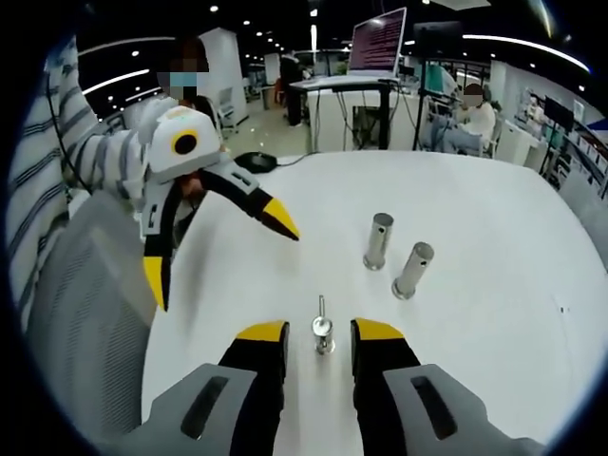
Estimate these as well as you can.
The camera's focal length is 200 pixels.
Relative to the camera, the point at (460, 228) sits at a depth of 25 centimeters.
